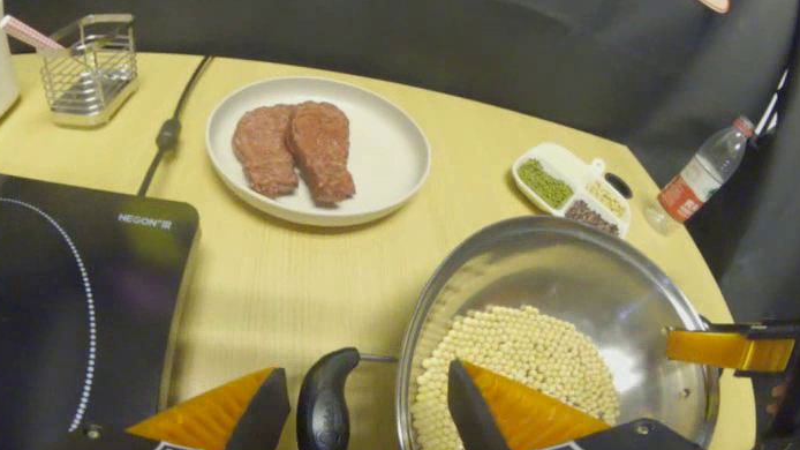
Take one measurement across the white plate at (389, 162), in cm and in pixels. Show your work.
True size ≈ 21.8 cm
Edge pixels: (209, 151), (430, 151)
Size in the image = 430 - 209 = 221 px
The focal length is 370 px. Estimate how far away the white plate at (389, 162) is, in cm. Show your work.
Distance from the camera = focal length × true size / size in the image = 370 × 21.8 / 221 = 36.5 cm
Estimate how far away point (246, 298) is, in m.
0.247
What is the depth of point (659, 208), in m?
0.443
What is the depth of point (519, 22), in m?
0.470
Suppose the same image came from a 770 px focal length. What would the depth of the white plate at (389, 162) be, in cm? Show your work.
Distance from the camera = focal length × true size / size in the image = 770 × 21.8 / 221 = 76.0 cm
